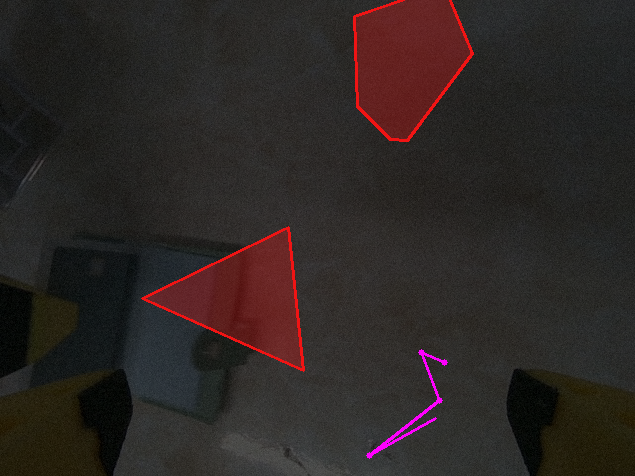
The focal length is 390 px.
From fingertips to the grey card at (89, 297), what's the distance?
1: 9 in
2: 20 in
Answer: 1: 9 in
